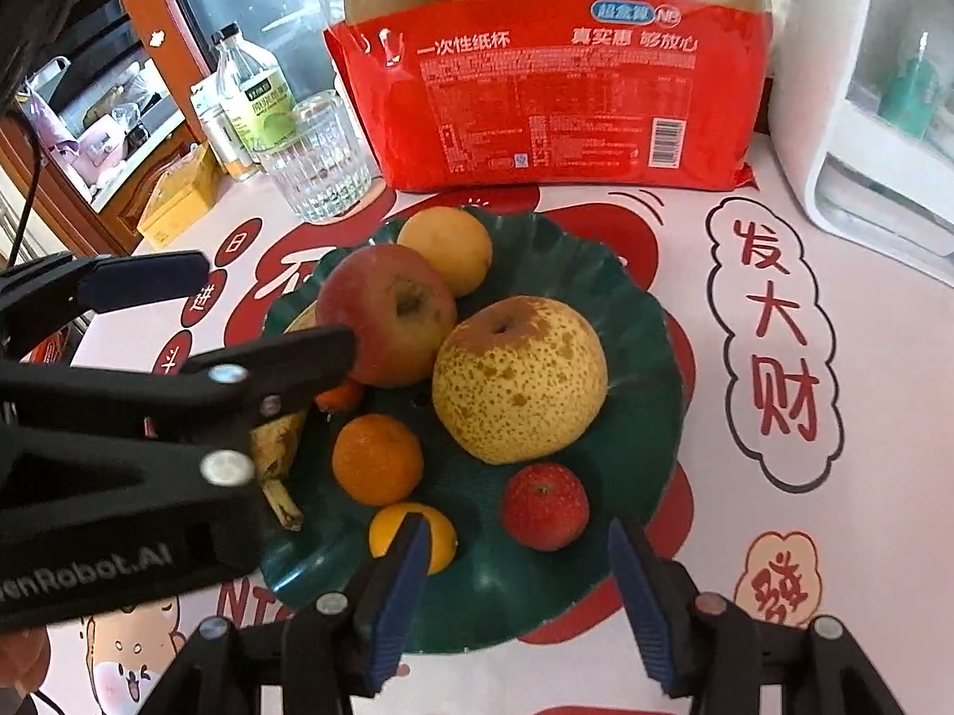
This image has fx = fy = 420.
Input: To line the bottle at column 250, row 97 up vertically with the small yellow-orange fruit at column 443, row 531 in the picture, must the bottle at column 250, row 97 slide to the right?
(A) no
(B) yes
Output: B
Input: In the camera image, is it false that the small yellow-orange fruit at column 443, row 531 isn't on the bottle at column 250, row 97's left?
(A) yes
(B) no
Output: B
Input: The dark green plate at column 649, row 324 would fall on which page of a book spread, right or left, if the image is printed mirrored?
(A) left
(B) right
Output: A
Input: In a re-render with exponential distance fog, which would show stronger contrast, the bottle at column 250, row 97 or the red apple?
(A) the bottle
(B) the red apple
Output: B
Input: If the photo is trimmed a little at a time from the bottom, which of the speckled pear or the small yellow-orange fruit at column 443, row 531 gets cut off first?
(A) the speckled pear
(B) the small yellow-orange fruit
Output: B
Input: Which of the speckled pear or the bottle at column 250, row 97 could a straight wire from the camera reach using the shorter length?
(A) the speckled pear
(B) the bottle
Output: A
